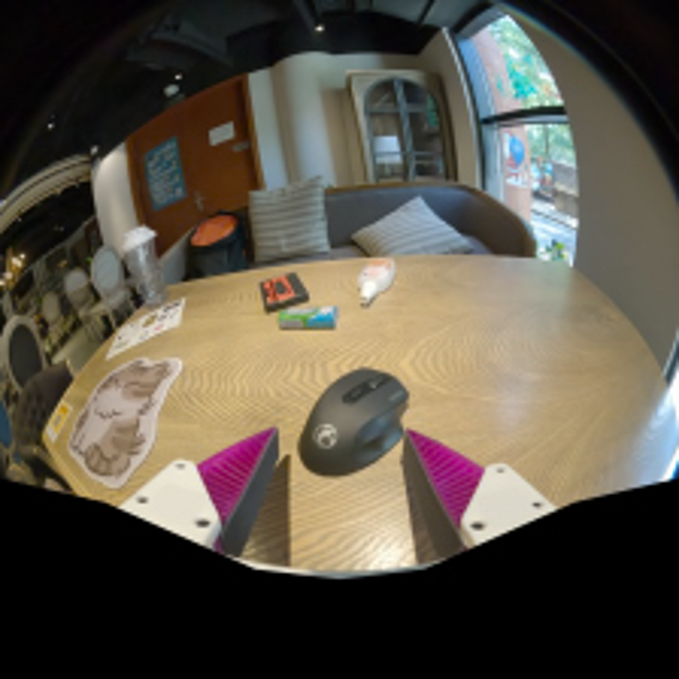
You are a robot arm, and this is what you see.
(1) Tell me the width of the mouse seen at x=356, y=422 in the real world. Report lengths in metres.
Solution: About 0.071 metres, judging by the image.
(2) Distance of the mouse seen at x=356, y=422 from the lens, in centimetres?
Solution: 20.5 centimetres from the camera.
